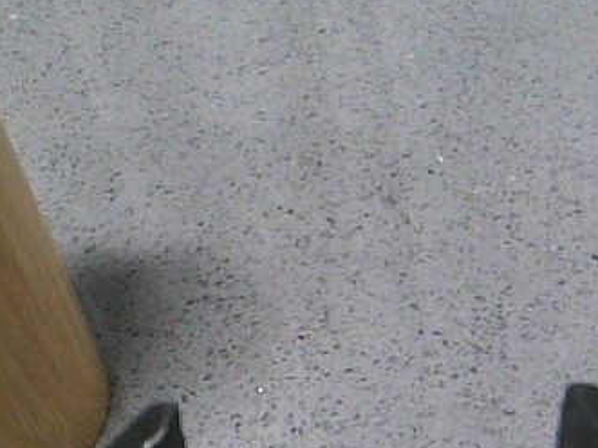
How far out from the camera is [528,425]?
286 millimetres

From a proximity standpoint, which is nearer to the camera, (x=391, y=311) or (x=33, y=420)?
(x=33, y=420)

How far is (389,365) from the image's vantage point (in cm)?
30.6

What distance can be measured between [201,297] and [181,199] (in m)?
0.053

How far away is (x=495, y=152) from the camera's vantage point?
37.4cm

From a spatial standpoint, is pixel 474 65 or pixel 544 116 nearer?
pixel 544 116

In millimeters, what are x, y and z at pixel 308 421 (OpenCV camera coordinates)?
(3, 65, 295)

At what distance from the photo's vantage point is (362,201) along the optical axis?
14.20 inches

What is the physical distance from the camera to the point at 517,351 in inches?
12.02

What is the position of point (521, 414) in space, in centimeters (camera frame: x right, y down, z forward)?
(7.3, 6.3, 28.9)

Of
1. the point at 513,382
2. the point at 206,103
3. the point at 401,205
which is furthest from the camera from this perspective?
the point at 206,103

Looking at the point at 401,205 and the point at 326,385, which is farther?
the point at 401,205

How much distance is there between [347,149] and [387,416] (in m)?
0.132

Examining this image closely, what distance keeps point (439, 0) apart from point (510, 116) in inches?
3.77

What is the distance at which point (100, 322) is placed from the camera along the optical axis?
0.331m

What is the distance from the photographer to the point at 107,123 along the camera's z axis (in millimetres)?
407

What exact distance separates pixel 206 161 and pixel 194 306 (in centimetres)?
7.8

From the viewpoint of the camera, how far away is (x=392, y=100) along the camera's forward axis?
403 mm

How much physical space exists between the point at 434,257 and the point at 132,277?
0.115m

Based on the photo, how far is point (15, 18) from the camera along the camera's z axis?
1.540ft

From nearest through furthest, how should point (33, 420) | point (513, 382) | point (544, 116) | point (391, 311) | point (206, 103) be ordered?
point (33, 420)
point (513, 382)
point (391, 311)
point (544, 116)
point (206, 103)

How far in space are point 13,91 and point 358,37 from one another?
0.542 feet

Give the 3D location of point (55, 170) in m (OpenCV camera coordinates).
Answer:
(-0.103, -0.023, 0.388)
